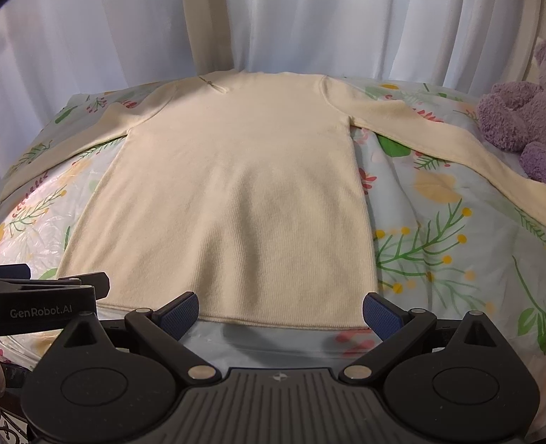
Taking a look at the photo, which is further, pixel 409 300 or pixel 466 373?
pixel 409 300

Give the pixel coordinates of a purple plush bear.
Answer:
(525,116)

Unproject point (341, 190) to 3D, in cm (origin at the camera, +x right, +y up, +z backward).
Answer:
(7.9, 3.7, -30.2)

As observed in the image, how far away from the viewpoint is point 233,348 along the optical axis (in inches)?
8.05

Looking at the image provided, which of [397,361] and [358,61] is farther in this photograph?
[358,61]

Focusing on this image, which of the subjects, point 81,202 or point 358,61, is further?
point 358,61

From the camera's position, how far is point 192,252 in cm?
25.4

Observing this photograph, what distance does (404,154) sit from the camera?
0.346 meters

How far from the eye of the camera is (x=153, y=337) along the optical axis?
2.70 inches

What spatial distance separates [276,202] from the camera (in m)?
0.293

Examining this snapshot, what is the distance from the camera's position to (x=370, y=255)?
0.248m

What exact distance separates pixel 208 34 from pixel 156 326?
2.135 feet

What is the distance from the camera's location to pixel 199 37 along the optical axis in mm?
499

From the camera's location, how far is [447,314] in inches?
7.98

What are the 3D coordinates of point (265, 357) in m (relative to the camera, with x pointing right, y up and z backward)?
(-0.007, -0.112, -0.199)

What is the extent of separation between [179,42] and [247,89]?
0.254m

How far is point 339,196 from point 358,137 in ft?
0.431

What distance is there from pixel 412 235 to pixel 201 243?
21.7 centimetres
